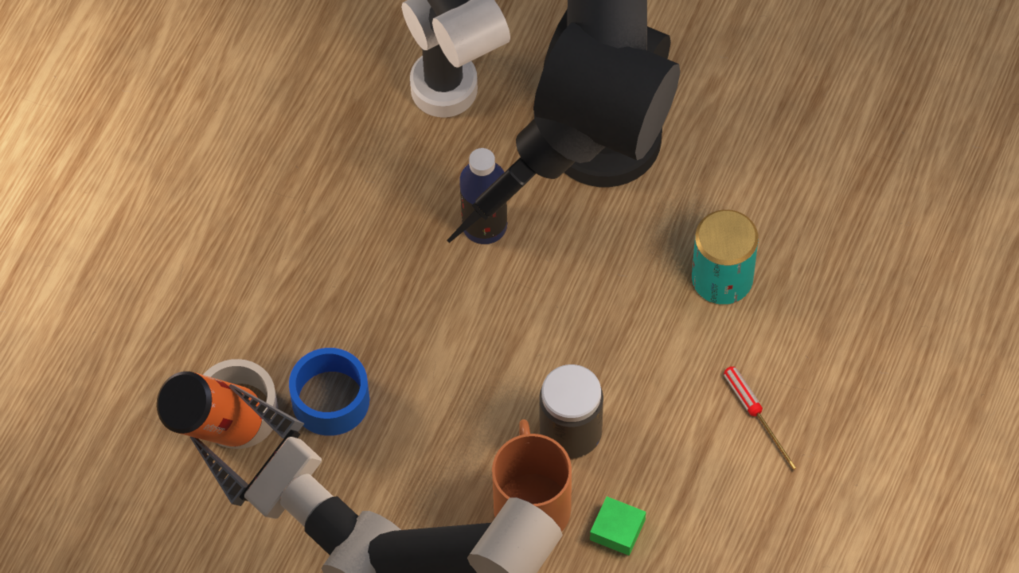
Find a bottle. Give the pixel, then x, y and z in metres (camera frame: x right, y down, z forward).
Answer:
(472,188), at (-0.044, -0.116, 3.573)

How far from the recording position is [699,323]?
11.893ft

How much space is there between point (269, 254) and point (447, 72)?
310mm

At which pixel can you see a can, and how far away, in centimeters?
(206, 409), 317.0 centimeters

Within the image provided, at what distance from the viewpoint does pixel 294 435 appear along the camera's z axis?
318.7 cm

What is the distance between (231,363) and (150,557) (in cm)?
24.6

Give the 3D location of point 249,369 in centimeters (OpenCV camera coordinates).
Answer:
(-30.4, 9.7, 355.5)

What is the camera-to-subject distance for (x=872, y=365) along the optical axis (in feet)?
11.80

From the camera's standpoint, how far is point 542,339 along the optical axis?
3.62 meters

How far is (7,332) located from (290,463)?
23.85 inches

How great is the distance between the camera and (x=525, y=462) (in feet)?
11.49

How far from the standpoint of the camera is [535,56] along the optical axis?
3801mm

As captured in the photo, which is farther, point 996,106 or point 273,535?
point 996,106

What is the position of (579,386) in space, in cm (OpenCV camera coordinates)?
(8.0, 11.4, 346.3)

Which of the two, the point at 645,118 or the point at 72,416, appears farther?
the point at 72,416

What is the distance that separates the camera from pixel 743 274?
357.7cm

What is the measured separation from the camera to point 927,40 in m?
3.80

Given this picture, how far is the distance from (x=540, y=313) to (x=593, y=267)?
0.294 ft

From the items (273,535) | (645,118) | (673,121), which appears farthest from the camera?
(673,121)
